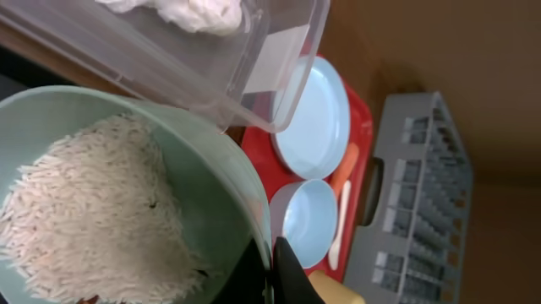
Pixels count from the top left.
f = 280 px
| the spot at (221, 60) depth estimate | 310 millimeters |
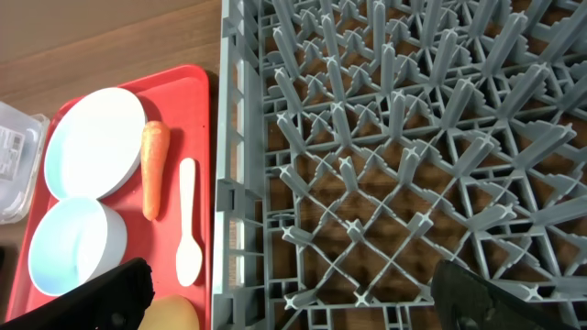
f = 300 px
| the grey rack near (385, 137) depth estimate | 326 millimeters |
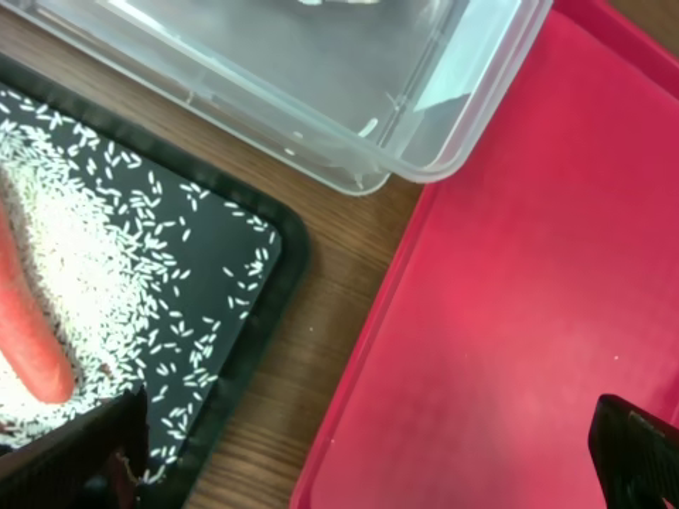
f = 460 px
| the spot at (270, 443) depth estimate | 278 millimeters |
